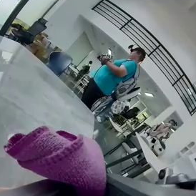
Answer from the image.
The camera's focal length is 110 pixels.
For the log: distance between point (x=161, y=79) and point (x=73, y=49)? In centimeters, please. Approx. 447.2 cm.
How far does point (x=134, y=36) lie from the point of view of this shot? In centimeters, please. Approx. 422.0 cm.
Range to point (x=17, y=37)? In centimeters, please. Approx. 231.9 cm.
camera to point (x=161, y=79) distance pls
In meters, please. Approx. 4.213 m.
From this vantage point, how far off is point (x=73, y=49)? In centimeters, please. Approx. 561.4 cm.
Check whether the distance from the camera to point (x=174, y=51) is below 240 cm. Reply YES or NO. NO.
